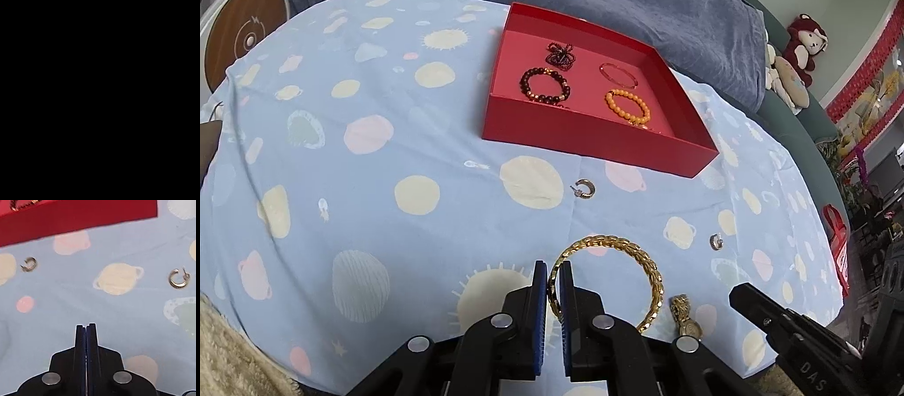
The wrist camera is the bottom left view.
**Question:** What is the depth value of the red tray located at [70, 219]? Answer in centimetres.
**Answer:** ~23.7 cm

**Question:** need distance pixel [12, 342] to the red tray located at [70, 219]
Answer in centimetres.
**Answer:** ~14.1 cm

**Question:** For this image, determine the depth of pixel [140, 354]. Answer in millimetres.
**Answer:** ~172 mm

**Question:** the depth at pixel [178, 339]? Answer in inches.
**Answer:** ~6.7 in

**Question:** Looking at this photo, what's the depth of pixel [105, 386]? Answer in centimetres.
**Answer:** ~8.4 cm

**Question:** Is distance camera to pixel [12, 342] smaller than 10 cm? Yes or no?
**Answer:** No

